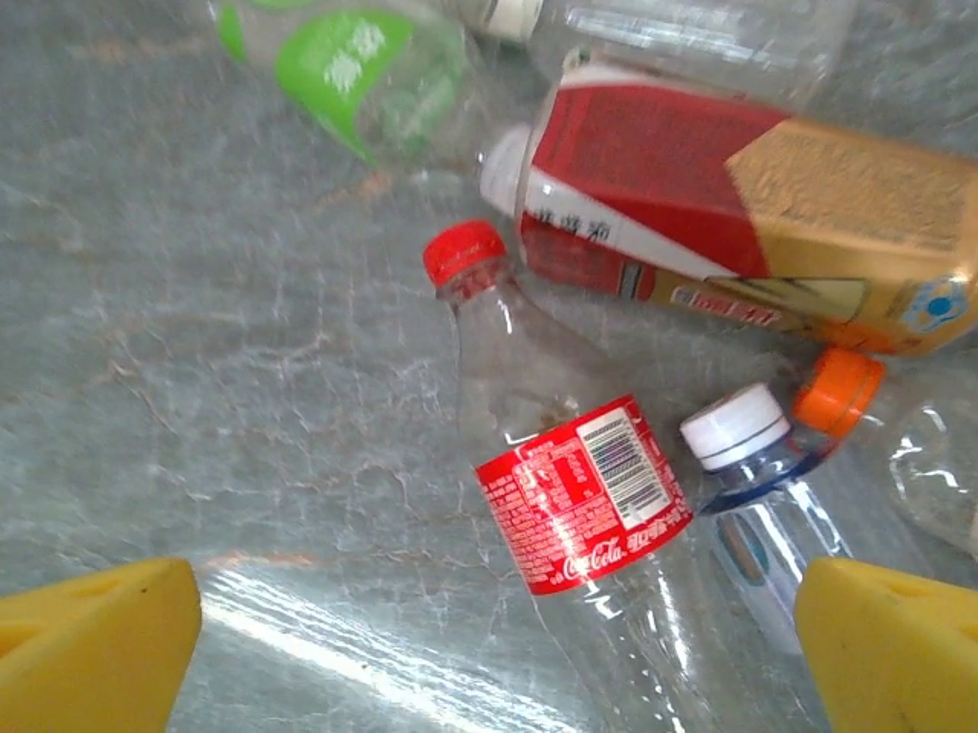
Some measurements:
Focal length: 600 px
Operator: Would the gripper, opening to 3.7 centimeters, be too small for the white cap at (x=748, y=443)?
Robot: No
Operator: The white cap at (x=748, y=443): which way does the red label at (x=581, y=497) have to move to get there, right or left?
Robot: Right
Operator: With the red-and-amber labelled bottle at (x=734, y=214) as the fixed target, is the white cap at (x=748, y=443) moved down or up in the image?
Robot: Up
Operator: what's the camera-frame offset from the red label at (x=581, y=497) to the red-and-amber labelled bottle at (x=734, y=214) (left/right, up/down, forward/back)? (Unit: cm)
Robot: 4.4 centimeters to the right, 8.4 centimeters up, 0.4 centimeters back
